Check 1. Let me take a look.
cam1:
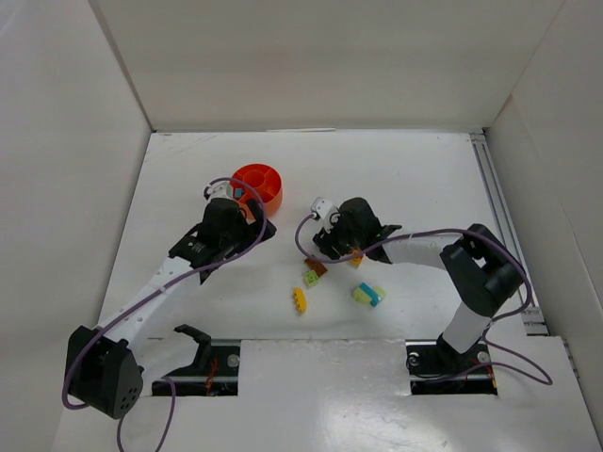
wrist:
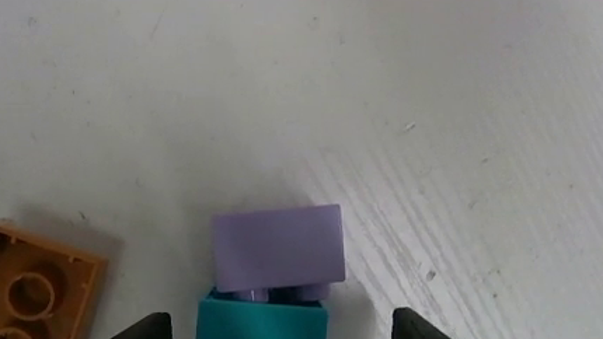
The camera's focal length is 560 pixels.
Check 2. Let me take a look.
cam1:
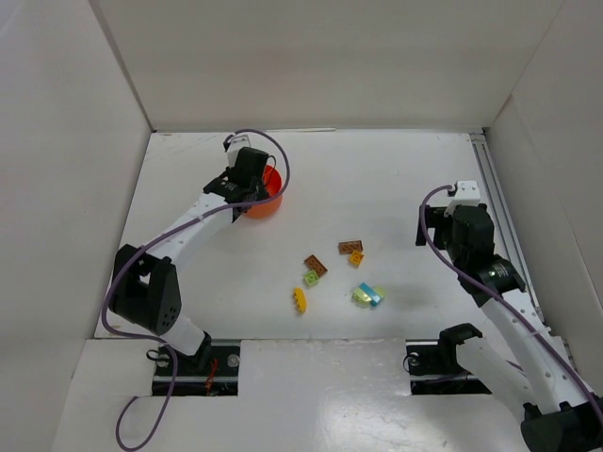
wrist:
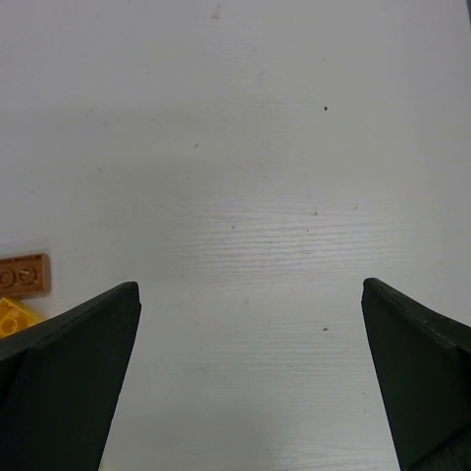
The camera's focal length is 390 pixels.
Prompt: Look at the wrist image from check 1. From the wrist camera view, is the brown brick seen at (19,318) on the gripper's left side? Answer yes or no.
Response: yes

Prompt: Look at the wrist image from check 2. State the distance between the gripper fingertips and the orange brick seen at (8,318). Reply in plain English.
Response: It's 23.8 centimetres.

